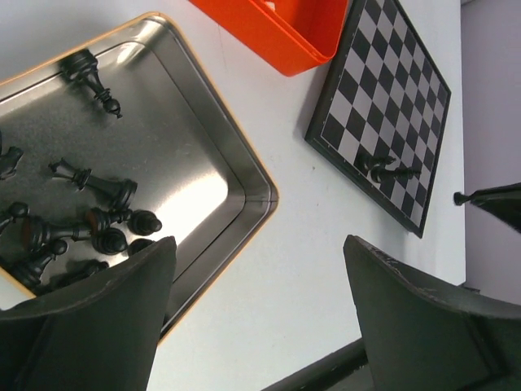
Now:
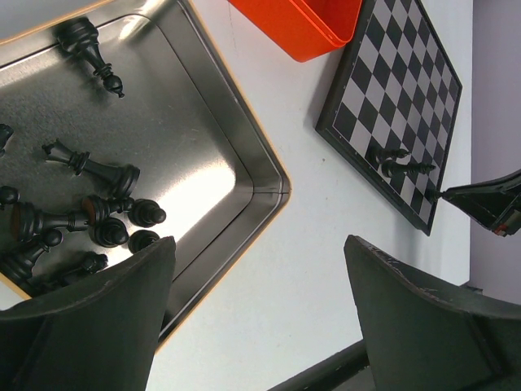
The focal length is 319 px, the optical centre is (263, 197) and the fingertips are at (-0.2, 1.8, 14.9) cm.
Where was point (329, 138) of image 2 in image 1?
[318, 147]
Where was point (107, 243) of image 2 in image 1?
[108, 251]
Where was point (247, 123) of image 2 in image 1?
[235, 137]
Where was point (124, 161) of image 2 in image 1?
[122, 175]
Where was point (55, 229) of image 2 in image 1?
[61, 239]
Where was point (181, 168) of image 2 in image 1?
[176, 180]
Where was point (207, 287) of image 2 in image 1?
[202, 289]
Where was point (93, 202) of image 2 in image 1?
[95, 214]
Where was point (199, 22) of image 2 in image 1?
[188, 48]
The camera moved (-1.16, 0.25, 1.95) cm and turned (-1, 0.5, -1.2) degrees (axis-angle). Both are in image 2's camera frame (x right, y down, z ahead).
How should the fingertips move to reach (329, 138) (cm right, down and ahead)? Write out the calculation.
Match in image 1: (318, 147)
Lens distortion: small, but the point shifts too little to triangulate reliably
Estimated depth ≈ 36.6 cm
Right of the camera = (x - centre x) * depth / focal length = (329 - 263) * 36.6 / 319 = 7.6 cm
Down from the camera = (y - centre y) * depth / focal length = (138 - 197) * 36.6 / 319 = -6.8 cm
From the fingertips = (right, down, depth) - fingertips = (7.6, -6.8, 36.6) - (-0.2, 1.8, 14.9) = (7.8, -8.6, 21.7) cm
If I closed now, would that point be between the fingertips? no
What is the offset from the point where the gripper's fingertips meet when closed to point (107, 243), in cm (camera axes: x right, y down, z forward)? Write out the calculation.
Match in image 1: (108, 251)
Lens distortion: small
With the camera's turn undone = (108, 251) rotated by (1, -0.5, 1.2) degrees = (104, 242)
Disparity in x = 104 - 107 = -3 px, too small to triangulate
Estimated depth ≈ 21.6 cm
Right of the camera = (x - centre x) * depth / focal length = (107 - 263) * 21.6 / 319 = -10.6 cm
Down from the camera = (y - centre y) * depth / focal length = (243 - 197) * 21.6 / 319 = 3.1 cm
From the fingertips = (right, down, depth) - fingertips = (-10.6, 3.1, 21.6) - (-0.2, 1.8, 14.9) = (-10.4, 1.3, 6.7) cm
If I closed now, would that point be between the fingertips? no
